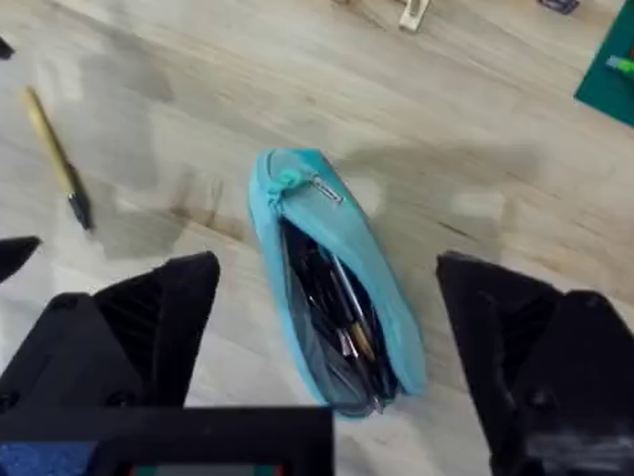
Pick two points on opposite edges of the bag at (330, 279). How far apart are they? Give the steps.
Actual size ≈ 23.0 cm
Edges: (278, 149), (381, 407)
Size in the image = √((381 - 278)² + (407 - 149)²) = 278 px
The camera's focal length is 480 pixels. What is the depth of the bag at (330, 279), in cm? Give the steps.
Depth = focal length × actual size / size in the image = 480 × 23.0 / 278 = 39.7 cm
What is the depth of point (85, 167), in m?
0.46
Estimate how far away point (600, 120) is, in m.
0.42
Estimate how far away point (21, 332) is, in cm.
47.7
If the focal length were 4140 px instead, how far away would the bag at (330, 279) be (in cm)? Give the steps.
Depth = focal length × actual size / size in the image = 4140 × 23.0 / 278 = 342.5 cm
